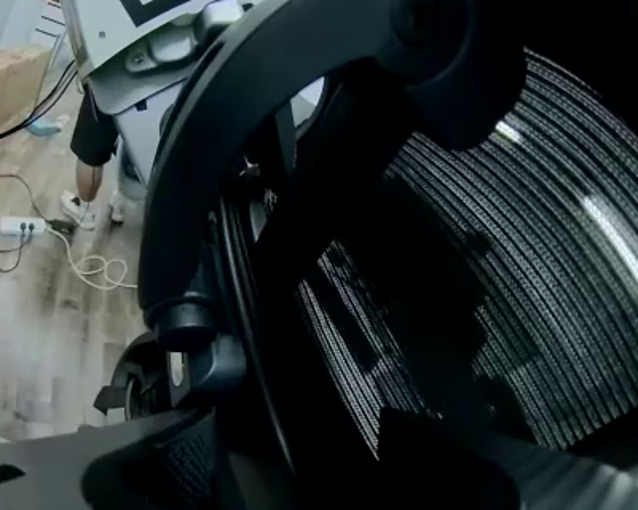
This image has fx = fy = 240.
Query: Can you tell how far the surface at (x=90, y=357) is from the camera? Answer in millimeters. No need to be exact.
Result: 664
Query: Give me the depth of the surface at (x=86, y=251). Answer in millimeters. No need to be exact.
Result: 938
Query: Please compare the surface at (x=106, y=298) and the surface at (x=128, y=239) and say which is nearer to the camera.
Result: surface at (x=106, y=298)
